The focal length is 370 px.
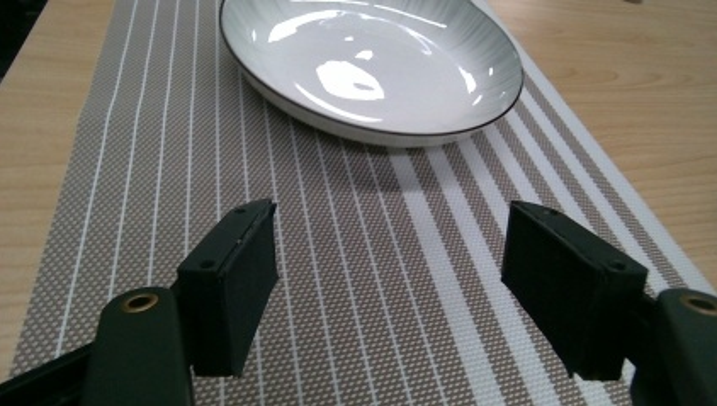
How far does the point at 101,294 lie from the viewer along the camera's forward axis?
0.134 metres

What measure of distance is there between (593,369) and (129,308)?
8.7 centimetres

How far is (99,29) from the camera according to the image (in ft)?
0.722

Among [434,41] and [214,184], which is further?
[434,41]

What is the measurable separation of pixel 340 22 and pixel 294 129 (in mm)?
111

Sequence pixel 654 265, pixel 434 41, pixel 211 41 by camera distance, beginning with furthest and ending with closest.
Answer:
pixel 434 41, pixel 211 41, pixel 654 265

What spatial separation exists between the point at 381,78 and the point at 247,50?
0.085 meters

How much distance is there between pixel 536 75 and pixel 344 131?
194 mm

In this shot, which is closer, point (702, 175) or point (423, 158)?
point (423, 158)

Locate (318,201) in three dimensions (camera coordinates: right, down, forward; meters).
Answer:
(-0.019, -0.001, 0.176)

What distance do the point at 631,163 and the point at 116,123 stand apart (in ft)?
0.997

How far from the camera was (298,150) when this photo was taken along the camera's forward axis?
0.631 feet

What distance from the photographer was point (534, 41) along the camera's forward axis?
0.316 metres

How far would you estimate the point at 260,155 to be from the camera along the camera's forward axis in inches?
7.31

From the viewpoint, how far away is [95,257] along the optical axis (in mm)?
141

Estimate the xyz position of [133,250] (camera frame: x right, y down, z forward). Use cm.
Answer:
(-8.9, 1.9, 14.5)

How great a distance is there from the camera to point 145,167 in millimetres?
169

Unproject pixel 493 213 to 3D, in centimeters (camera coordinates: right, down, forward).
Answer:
(7.0, 0.5, 19.2)

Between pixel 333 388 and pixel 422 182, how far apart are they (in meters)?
0.109

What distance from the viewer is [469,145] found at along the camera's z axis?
0.721 ft

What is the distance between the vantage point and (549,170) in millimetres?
220

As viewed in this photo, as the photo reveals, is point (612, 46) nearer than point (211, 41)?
No

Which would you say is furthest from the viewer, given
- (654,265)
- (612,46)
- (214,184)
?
(612,46)
